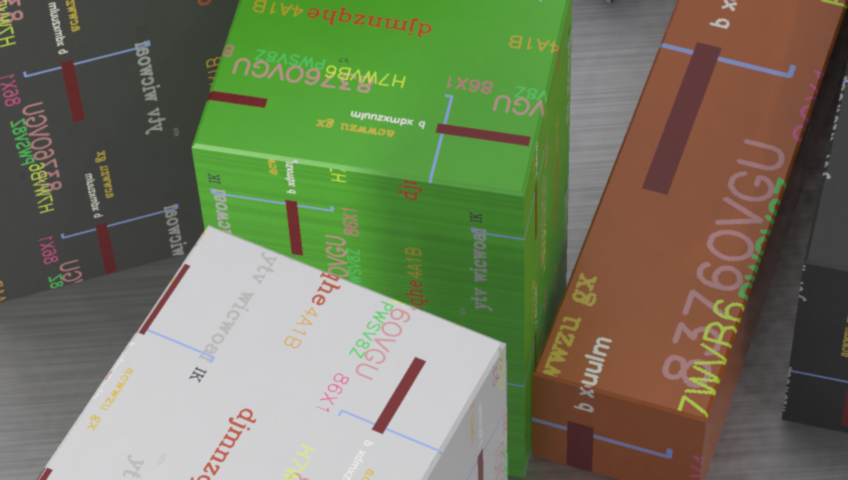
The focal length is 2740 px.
estimated depth of the box near (405, 158)	0.619 metres
the surface at (764, 351) z-depth	0.732 metres
farther-by the surface at (516, 449) vs the surface at (327, 435)	0.176 metres
farther from viewpoint the surface at (144, 178) vs the surface at (468, 427)	the surface at (144, 178)
